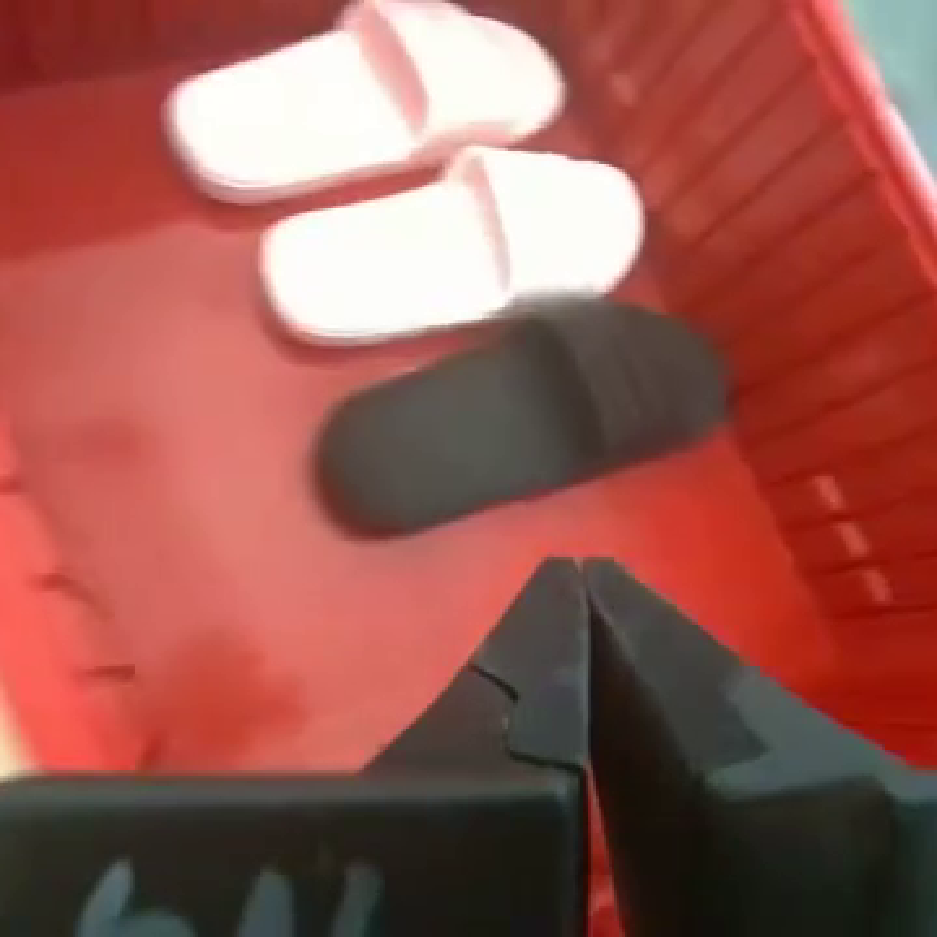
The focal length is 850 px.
The distance from the camera to the black slide at pixel 594,389 is 49.2 cm.
From the viewpoint of this photo, the bin at pixel 883,537 is 50.0 cm away.
For the black slide at pixel 594,389, the width is 9.5 cm.
